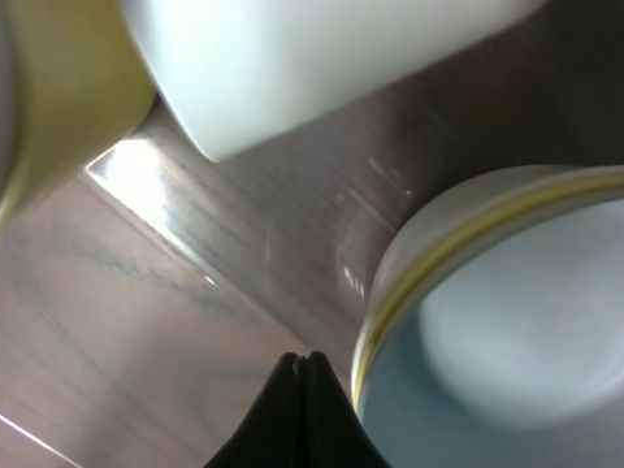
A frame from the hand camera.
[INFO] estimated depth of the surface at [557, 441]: 149 mm
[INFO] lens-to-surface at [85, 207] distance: 159 mm
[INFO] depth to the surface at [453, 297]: 154 mm
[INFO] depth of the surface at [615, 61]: 135 mm
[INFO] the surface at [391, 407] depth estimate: 152 mm
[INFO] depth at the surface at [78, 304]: 175 mm
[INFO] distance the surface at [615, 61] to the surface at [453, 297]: 92 mm
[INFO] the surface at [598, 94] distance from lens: 139 mm
